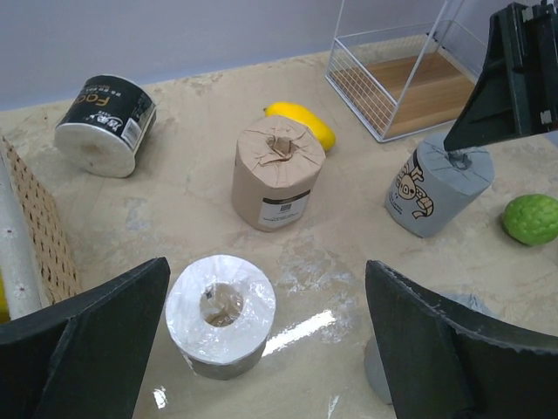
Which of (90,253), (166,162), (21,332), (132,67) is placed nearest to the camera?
(21,332)

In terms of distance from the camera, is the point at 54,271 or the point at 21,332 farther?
the point at 54,271

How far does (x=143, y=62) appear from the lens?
1.919ft

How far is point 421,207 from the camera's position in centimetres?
45.5

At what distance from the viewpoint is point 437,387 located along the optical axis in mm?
83

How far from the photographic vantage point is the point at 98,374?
90 mm

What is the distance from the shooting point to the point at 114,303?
99mm

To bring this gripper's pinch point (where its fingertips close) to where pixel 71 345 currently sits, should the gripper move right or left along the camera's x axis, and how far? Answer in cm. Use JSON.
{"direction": "left", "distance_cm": 4.1}

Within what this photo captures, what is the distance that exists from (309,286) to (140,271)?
0.33 meters

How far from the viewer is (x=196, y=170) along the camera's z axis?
1.687 feet

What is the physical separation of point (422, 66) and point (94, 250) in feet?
2.33

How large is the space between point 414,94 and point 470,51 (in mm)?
278

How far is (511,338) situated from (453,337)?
0.01 meters

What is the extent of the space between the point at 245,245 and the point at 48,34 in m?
0.42

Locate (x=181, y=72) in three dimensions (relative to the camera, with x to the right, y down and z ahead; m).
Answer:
(-0.191, -0.261, 0.629)

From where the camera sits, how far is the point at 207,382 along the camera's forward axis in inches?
14.23

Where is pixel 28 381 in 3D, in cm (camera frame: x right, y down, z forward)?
(-5.0, 3.3, 6.5)

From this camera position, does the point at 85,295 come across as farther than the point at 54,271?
No

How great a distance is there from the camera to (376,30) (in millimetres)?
758

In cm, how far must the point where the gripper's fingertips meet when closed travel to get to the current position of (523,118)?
24.7

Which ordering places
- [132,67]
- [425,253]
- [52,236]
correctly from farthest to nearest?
[132,67] > [425,253] > [52,236]

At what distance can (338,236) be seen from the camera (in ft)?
1.58

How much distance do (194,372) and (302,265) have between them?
0.588ft

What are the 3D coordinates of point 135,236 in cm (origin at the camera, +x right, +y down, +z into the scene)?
(-19.5, 3.1, 44.3)

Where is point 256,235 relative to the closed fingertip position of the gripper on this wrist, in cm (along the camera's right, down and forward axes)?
(-3.0, 0.7, 31.8)

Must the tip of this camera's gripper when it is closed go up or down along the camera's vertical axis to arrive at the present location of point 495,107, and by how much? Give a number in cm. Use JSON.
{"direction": "up", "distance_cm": 11.4}

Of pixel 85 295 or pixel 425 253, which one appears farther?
pixel 425 253
